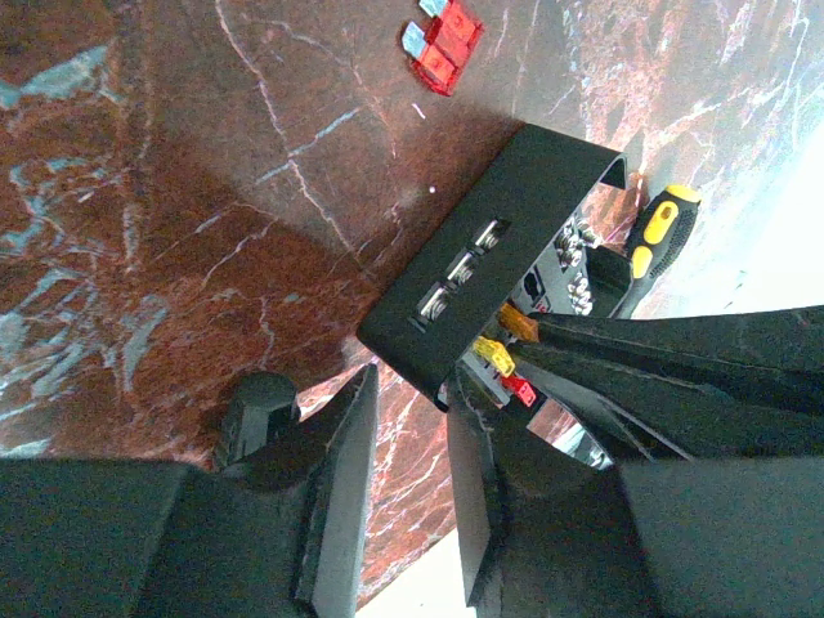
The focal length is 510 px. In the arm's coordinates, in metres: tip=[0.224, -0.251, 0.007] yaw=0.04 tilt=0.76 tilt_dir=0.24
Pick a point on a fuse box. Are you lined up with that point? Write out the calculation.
Fuse box: pixel (488, 245)
Going straight down, the gripper lands at: (367, 350)
Error right in the picture ≈ 0.031 m
Error up in the picture ≈ 0.034 m
Picture right, in the arm's axes = (cos(yaw), sin(yaw)) = (cos(0.04), sin(0.04)) = (0.999, 0.040)
Picture up, in the arm's axes = (-sin(yaw), cos(yaw)) = (-0.040, 0.999)
Move = error right × picture right + error up × picture up = 0.031 × (0.999, 0.040) + 0.034 × (-0.040, 0.999) = (0.030, 0.035) m
New position = tip + move = (0.224, -0.251) + (0.030, 0.035) = (0.254, -0.216) m
Distance to move = √(0.030² + 0.035²) = 0.046 m
Lined up (within 0.02 m)? 0.046 ≥ 0.02, so no
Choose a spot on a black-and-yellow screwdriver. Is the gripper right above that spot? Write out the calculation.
Black-and-yellow screwdriver: pixel (657, 232)
Going straight down, the gripper lands at: (367, 350)
Error right in the picture ≈ 0.174 m
Error up in the picture ≈ -0.028 m (measured in the arm's xy plane; from this camera angle, the point appears above the landing spot)
Picture right, in the arm's axes = (cos(yaw), sin(yaw)) = (cos(0.04), sin(0.04)) = (0.999, 0.040)
Picture up, in the arm's axes = (-sin(yaw), cos(yaw)) = (-0.040, 0.999)
Move = error right × picture right + error up × picture up = 0.174 × (0.999, 0.040) + (-0.028) × (-0.040, 0.999) = (0.175, -0.021) m
New position = tip + move = (0.224, -0.251) + (0.175, -0.021) = (0.399, -0.272) m
Distance to move = √(0.175² + (-0.021)²) = 0.176 m
Lined up (within 0.02 m)? 0.176 ≥ 0.02, so no
